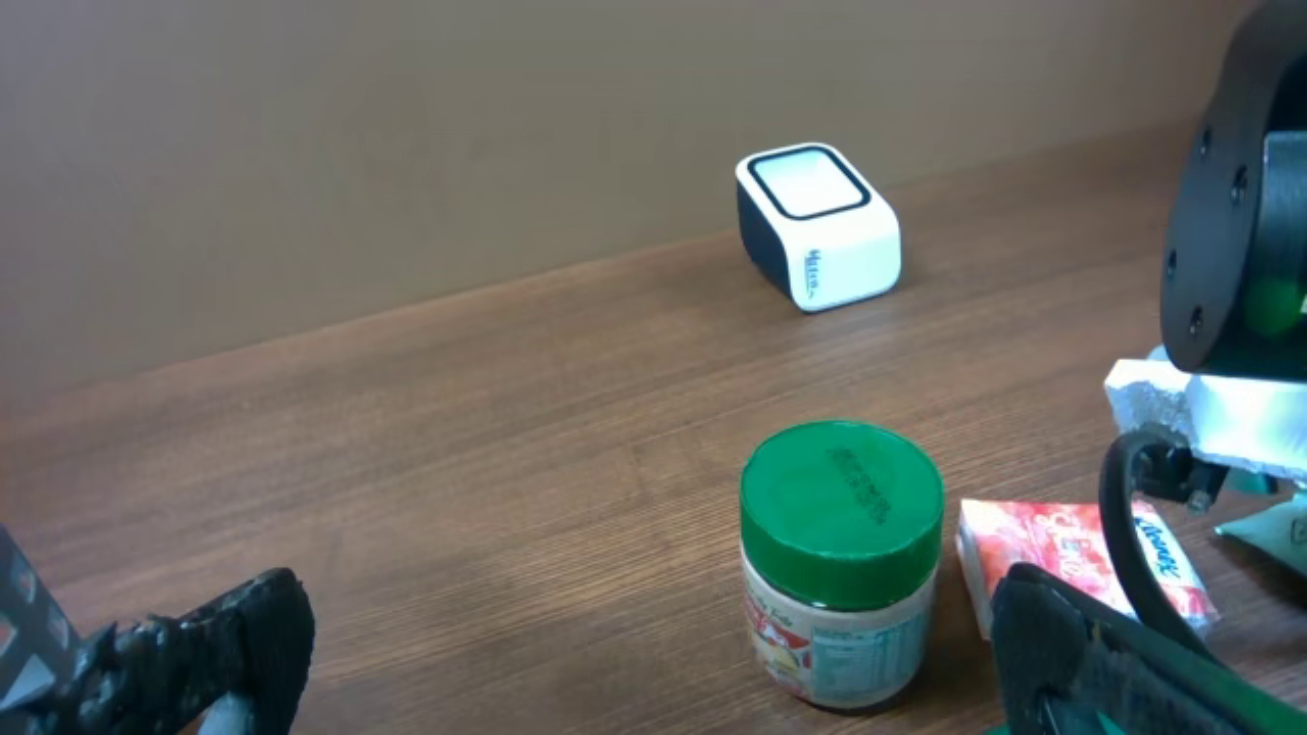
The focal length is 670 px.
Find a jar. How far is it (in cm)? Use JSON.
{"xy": [842, 486], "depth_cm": 21.4}
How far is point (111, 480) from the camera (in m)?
0.42
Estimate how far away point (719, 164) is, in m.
0.61
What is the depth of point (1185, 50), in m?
0.68
